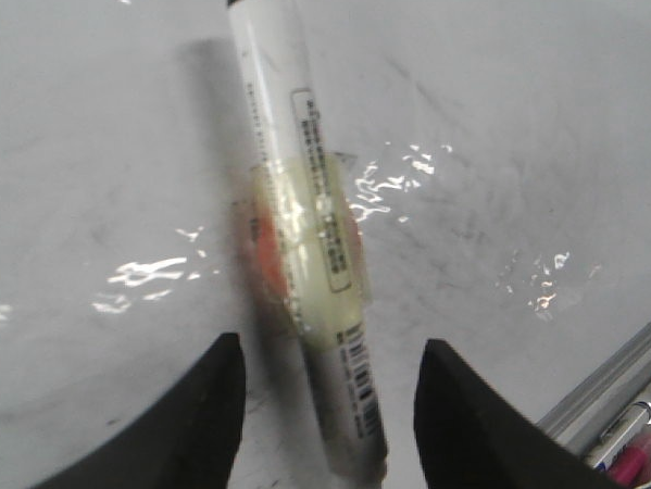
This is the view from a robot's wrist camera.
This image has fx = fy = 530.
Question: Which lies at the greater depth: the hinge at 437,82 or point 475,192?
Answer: hinge not visible

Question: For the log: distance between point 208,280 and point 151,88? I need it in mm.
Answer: roughly 47 mm

